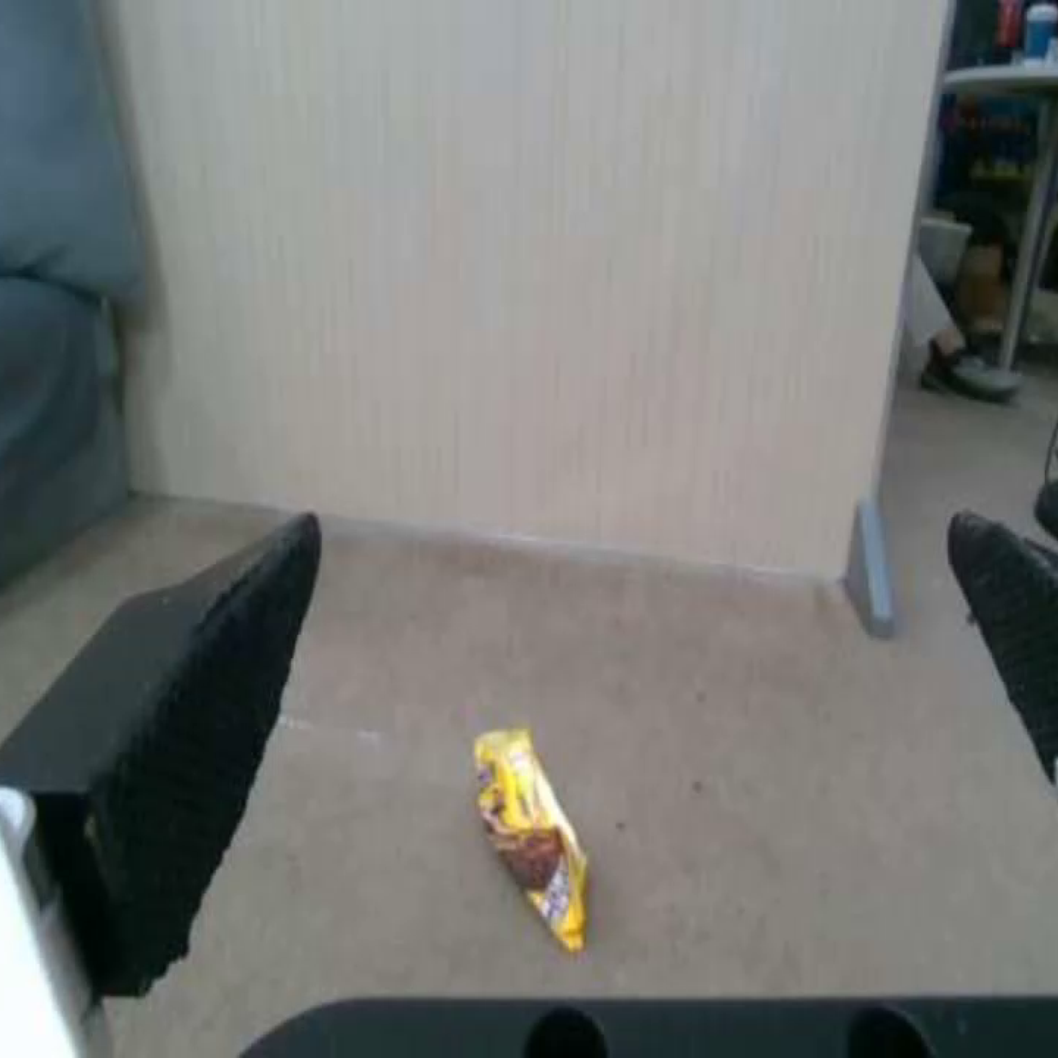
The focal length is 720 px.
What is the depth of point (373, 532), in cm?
121.4
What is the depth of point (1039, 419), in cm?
210.3
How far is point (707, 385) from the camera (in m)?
1.096
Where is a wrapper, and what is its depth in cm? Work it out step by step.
Pixel: (534, 841)
Edge pixels: (498, 857), (570, 824)
Size in the image = √((570 − 498)² + (857 − 824)²) = 79 px
Actual size ≈ 6.9 cm
Distance = focal length × actual size ÷ size in the image = 720 × 6.9 ÷ 79 = 62.9 cm
